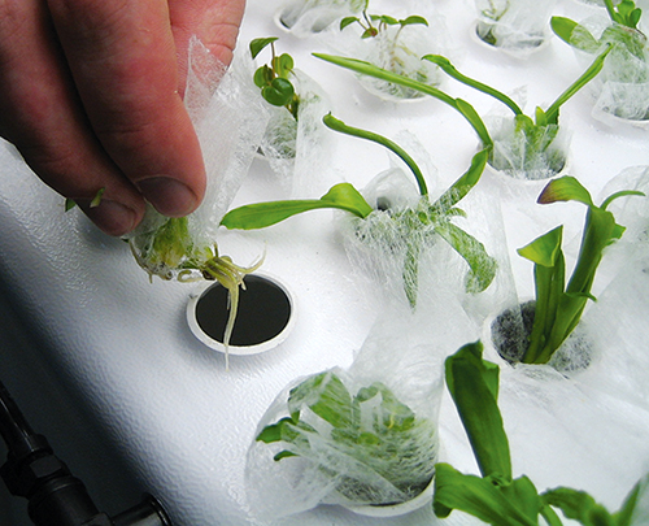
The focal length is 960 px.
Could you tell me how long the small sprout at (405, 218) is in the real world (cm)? Looks like 6.7 cm.
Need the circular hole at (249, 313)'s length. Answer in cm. I make the circular hole at (249, 313) about 2.6 cm.
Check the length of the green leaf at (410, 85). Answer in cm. About 5.5 cm, I think.
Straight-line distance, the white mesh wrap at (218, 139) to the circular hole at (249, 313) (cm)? Best guess: 4.5 cm.
